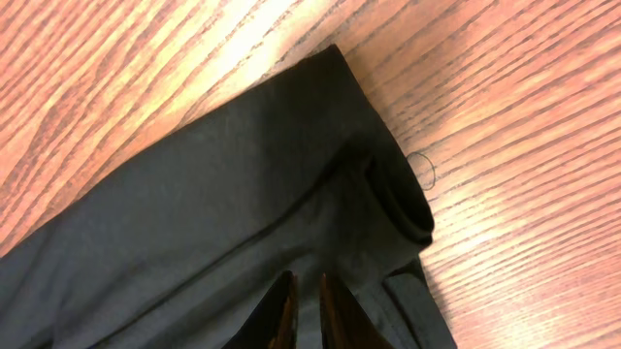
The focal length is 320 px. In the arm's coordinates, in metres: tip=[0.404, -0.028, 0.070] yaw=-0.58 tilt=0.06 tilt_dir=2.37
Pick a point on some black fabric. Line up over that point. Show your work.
Black fabric: at (275, 189)
Spot straight below the gripper: (316, 182)
Error right in the picture ≈ -0.022 m
Error up in the picture ≈ -0.005 m
Picture right, in the arm's axes = (cos(yaw), sin(yaw)) = (cos(-0.58), sin(-0.58)) = (0.836, -0.548)
Picture up, in the arm's axes = (-sin(yaw), cos(yaw)) = (0.548, 0.836)
Move = error right * picture right + error up * picture up = -0.022 * (0.836, -0.548) + (-0.005) * (0.548, 0.836) = (-0.021, 0.008) m
Target = tip + move = (0.404, -0.028) + (-0.021, 0.008) = (0.383, -0.020) m
Distance to move = sqrt((-0.021)^2 + 0.008^2) = 0.022 m
Lined up to begin with (within 0.02 m)? 0.022 >= 0.02, so no
